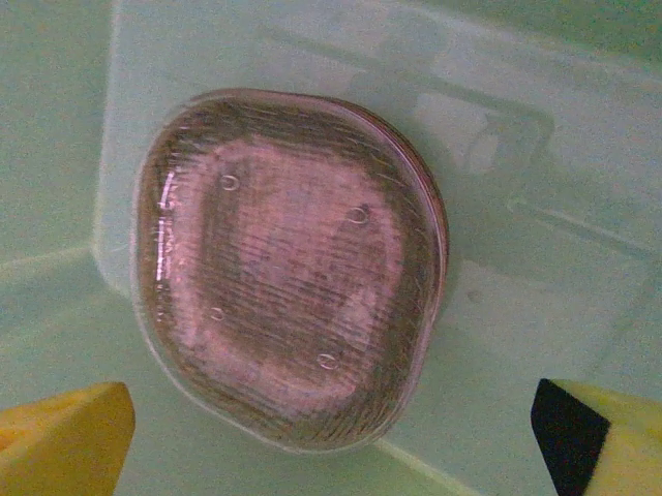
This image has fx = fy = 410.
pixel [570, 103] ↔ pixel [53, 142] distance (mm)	244
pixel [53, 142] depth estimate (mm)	215
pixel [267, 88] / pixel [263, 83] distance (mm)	3
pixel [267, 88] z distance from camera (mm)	188
